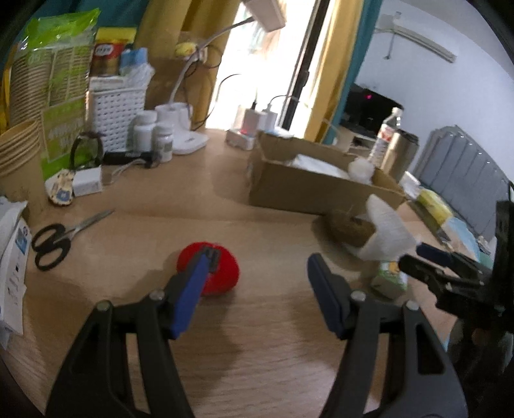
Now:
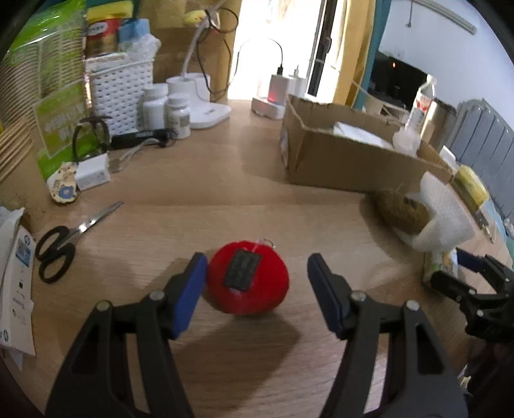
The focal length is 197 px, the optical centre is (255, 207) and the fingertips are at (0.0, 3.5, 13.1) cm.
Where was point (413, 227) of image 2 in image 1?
[358, 240]
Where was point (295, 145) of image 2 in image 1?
[256, 174]
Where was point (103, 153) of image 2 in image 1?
[97, 166]
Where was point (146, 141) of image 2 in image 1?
[135, 161]
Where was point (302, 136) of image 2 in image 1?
[262, 167]
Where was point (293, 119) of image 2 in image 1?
[256, 152]
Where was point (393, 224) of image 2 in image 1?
[342, 239]
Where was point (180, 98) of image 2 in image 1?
[166, 126]
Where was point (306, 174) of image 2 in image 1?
[264, 198]
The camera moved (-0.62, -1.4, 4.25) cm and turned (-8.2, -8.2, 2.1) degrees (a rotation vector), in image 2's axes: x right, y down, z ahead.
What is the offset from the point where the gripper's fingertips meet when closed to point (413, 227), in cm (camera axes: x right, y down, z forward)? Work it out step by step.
Same point in image 1: (358, 240)
Lens distortion: too large to triangulate
Depth by eye ~ 15.4 cm
Right of the camera ~ 16.3 cm
Down from the camera ~ 2.0 cm
Offset = (right, down, depth) - fingertips = (16.3, 2.0, 15.4) - (0.0, 3.5, 13.1) = (16.3, -1.5, 2.3) cm
Between the fingers? no
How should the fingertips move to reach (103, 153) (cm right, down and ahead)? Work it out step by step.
Same point in image 1: (97, 166)
Lens distortion: too large to triangulate
Depth by eye ~ 20.2 cm
Right of the camera ~ -20.7 cm
Down from the camera ~ -7.4 cm
Offset = (right, down, depth) - fingertips = (-20.7, -7.4, 20.2) - (0.0, 3.5, 13.1) = (-20.7, -10.9, 7.1) cm
Between the fingers? no
